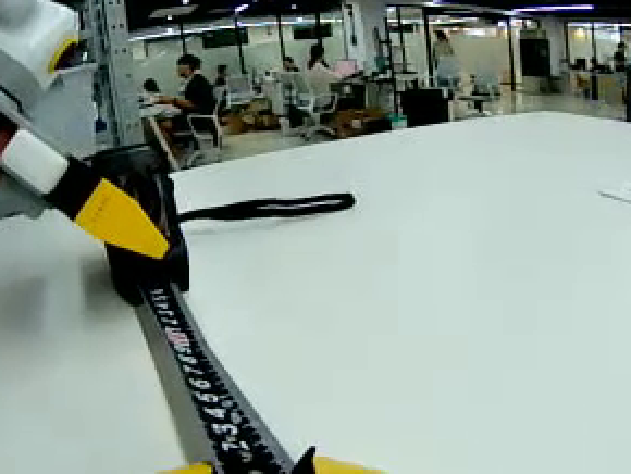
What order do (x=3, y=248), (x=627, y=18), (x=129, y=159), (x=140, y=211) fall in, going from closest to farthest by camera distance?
(x=140, y=211), (x=129, y=159), (x=3, y=248), (x=627, y=18)

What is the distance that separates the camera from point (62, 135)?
1.07 meters

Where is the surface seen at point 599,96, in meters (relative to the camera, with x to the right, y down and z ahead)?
(3.861, -1.873, 5.147)

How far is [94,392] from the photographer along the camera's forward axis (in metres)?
0.17

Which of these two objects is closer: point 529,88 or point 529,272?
point 529,272

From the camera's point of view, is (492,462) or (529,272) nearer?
(492,462)

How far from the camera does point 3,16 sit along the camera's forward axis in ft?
0.63

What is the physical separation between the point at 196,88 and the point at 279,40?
154.9cm

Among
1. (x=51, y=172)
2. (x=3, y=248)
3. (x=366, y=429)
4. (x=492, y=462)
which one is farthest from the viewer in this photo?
(x=3, y=248)

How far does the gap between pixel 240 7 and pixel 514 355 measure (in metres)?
6.03

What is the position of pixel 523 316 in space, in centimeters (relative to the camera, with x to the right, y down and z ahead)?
(9.8, 3.6, 19.8)

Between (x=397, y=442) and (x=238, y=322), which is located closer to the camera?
(x=397, y=442)

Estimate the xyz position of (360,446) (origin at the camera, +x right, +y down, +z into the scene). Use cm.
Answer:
(1.6, 6.7, 13.7)

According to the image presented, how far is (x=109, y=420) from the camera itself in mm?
153

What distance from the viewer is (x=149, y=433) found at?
0.15m

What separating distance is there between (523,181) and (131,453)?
403 mm

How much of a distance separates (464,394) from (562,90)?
6.66m

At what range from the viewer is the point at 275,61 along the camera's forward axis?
5.54 m

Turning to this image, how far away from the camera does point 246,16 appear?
536.4 cm

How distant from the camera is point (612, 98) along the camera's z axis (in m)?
4.96

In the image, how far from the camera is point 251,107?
5.47m

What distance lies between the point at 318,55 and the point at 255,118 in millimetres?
1100

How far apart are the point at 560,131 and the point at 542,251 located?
0.54 metres
